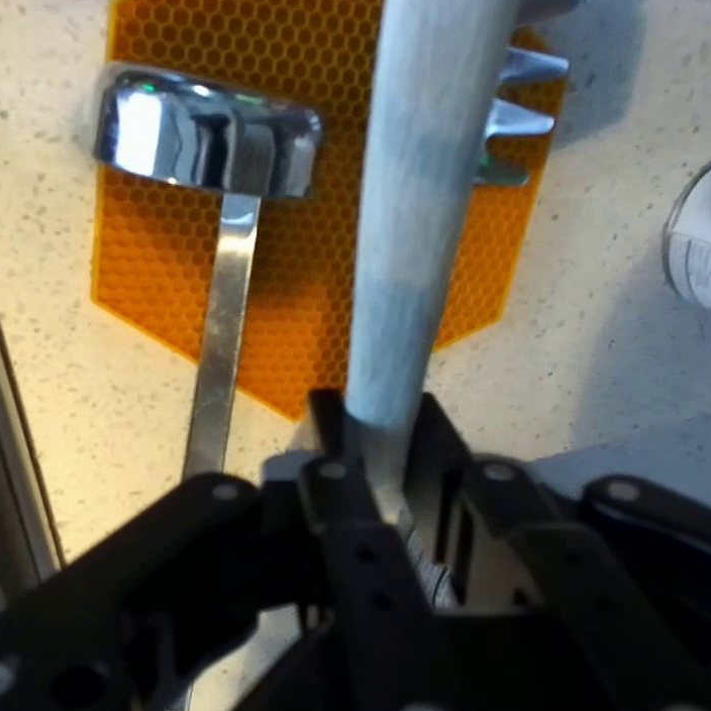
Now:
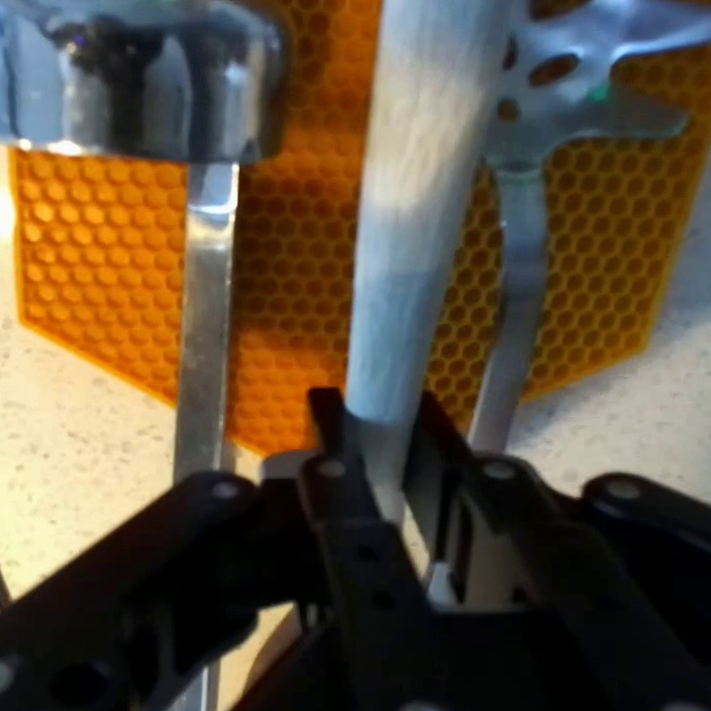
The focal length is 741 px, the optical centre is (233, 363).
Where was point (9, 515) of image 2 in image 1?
[61, 453]
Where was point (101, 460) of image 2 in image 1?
[134, 406]
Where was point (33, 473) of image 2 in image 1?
[83, 418]
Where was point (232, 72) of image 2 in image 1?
[299, 146]
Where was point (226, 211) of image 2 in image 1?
[249, 224]
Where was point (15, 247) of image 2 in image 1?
[94, 247]
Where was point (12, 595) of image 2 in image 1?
[56, 519]
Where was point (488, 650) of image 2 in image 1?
on the gripper
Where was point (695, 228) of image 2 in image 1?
[528, 240]
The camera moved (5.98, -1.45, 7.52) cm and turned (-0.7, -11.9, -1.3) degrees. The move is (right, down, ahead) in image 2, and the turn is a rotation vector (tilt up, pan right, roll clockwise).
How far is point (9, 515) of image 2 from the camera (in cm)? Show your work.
Same point in image 1: (61, 453)
Lens distortion: small
With the camera's turn undone = (61, 453) rotated by (0.7, 11.9, 1.3) degrees = (216, 439)
Parallax in x = 216 - 9 = 207 px
Pixels from centre = 216 - 233 = -17 px
Depth = (focal length · move right - pixels from centre · move ahead) / parallax = (741 · 5.98 - (-17) · 7.52) / 207 = (4431.18 - (-127.84)) / 207 = 4559.02 / 207 = 22.0 cm
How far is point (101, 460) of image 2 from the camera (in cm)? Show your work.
Same point in image 1: (134, 406)
Lens distortion: small
With the camera's turn undone = (134, 406) rotated by (0.7, 11.9, 1.3) degrees = (288, 396)
Parallax in x = 288 - 101 = 187 px
Pixels from centre = 288 - 233 = 55 px
Depth = (focal length · move right - pixels from centre · move ahead) / parallax = (741 · 5.98 - 55 · 7.52) / 187 = (4431.18 - 413.6) / 187 = 4017.58 / 187 = 21.5 cm
